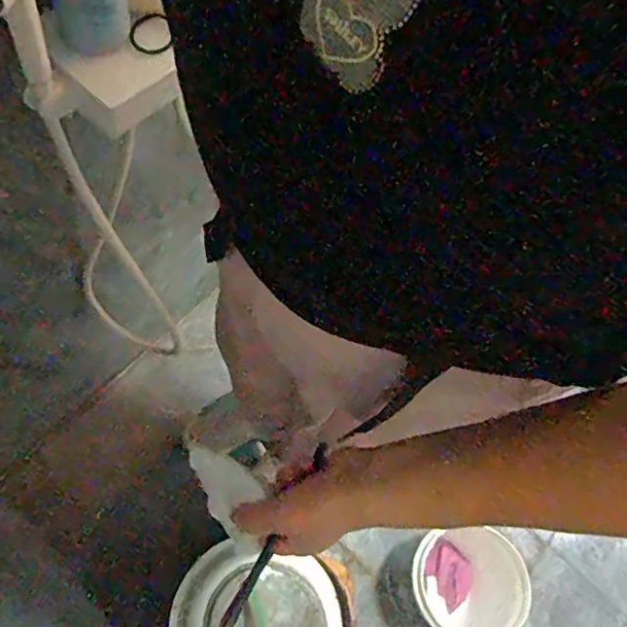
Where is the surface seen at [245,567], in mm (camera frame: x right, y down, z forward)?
(-137, 509, 1112)

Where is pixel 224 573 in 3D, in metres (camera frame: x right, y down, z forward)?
(-0.181, 0.524, 1.114)

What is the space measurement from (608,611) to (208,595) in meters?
1.228

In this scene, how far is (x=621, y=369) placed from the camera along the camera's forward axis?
31.0 cm

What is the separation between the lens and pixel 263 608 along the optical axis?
1.093 m

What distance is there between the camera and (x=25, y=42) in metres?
0.519

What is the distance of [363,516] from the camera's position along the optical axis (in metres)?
0.413

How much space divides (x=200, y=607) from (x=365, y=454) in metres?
0.860

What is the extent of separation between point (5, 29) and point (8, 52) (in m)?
0.021

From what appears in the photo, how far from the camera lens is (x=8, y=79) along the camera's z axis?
0.531 meters

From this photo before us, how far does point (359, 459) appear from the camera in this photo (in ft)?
1.405

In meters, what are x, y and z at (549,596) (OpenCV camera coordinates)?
(0.676, 0.821, 1.689)

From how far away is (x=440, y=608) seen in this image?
1559 millimetres

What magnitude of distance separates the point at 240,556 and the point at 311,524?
31.04 inches

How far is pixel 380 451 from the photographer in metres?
0.426

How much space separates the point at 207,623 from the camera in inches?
41.68

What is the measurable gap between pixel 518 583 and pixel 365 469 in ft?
4.463

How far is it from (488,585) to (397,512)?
1373 millimetres
